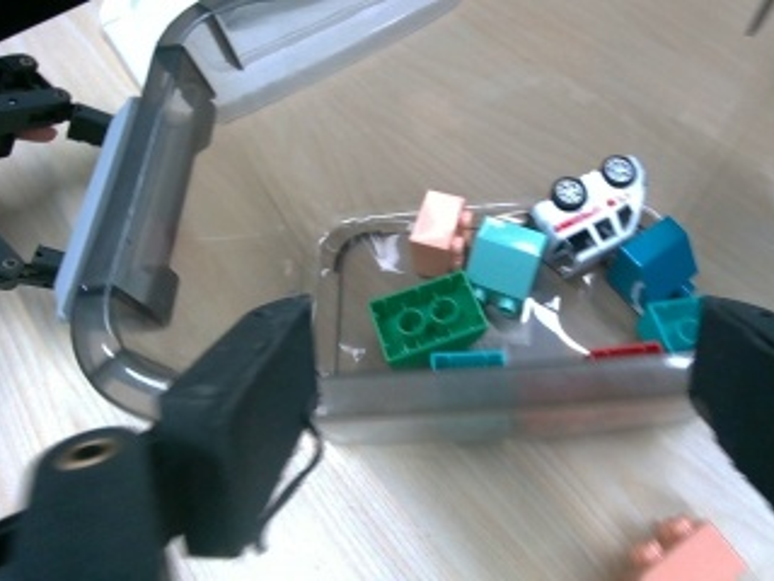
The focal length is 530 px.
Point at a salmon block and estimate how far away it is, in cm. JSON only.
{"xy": [436, 231], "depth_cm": 25.4}
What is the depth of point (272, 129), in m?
0.235
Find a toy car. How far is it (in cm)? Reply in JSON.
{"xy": [591, 211], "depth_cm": 24.4}
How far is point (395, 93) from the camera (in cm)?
24.5
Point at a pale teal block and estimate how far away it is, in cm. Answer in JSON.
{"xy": [506, 262], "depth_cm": 24.8}
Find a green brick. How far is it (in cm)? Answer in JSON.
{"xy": [429, 318], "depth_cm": 24.4}
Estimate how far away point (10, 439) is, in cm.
24.7
